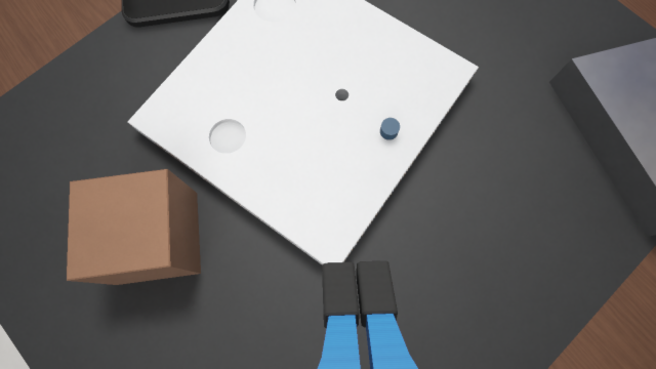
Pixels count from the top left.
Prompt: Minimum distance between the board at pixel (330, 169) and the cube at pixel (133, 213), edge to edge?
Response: 0.9 cm

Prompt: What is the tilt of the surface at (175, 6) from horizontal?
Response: 0 deg

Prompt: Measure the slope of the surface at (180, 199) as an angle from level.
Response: 90 deg

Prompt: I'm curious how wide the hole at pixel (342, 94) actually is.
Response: 0.8 cm

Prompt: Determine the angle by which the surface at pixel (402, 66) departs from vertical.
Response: 90 deg

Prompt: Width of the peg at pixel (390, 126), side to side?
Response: 1.1 cm

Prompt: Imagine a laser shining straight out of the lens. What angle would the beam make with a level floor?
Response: 74 deg

